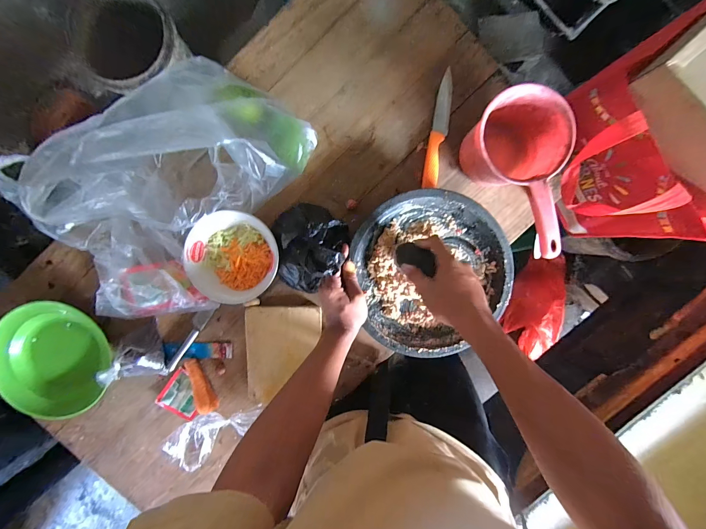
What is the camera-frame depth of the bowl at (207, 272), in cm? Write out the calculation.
Edge pixels: (182, 257), (279, 257)
True span across the view ≈ 16.6 cm
Apparent span = 279 - 182 = 97 px
Focal length ≈ 300 px
Distance from the camera = focal length × true span / apparent span = 300 × 16.6 / 97 = 51.3 cm
